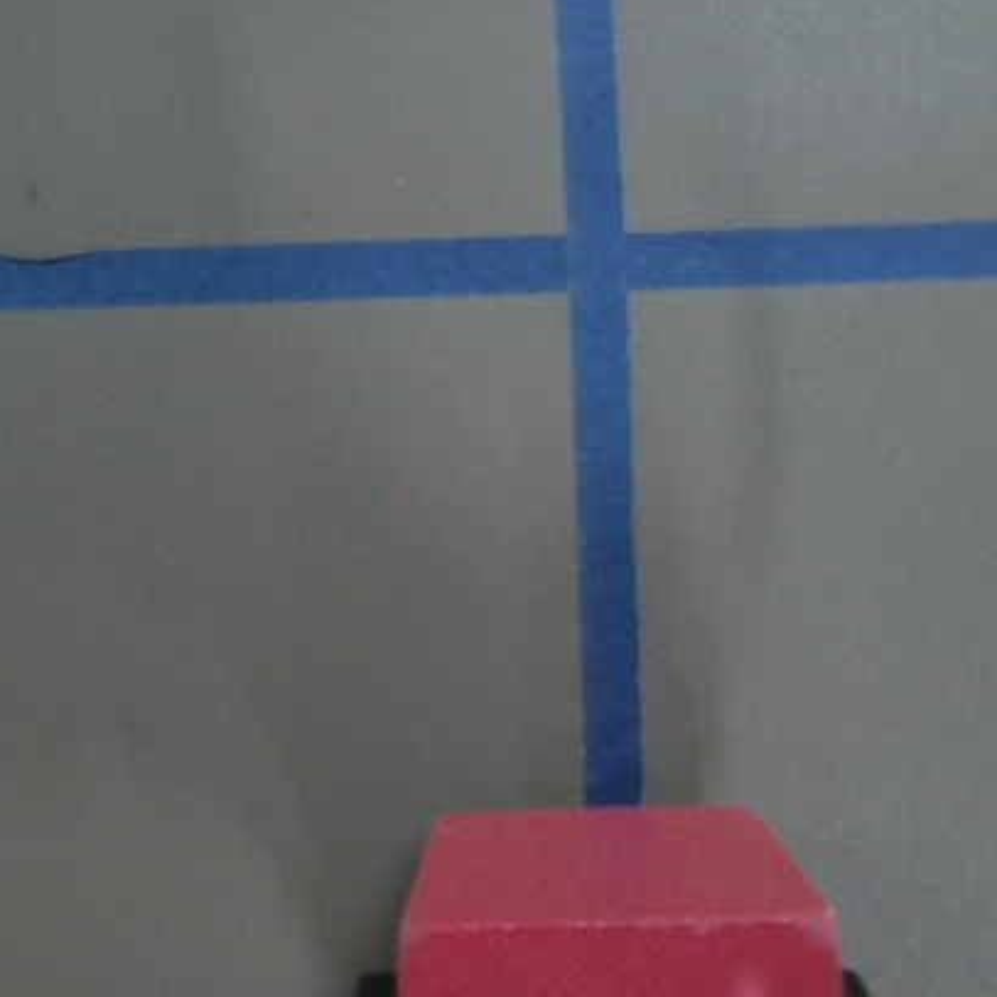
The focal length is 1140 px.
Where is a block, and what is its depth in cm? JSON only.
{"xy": [683, 900], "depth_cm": 13.7}
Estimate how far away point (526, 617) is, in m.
0.19
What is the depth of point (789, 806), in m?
0.19
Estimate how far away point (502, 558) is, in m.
0.20
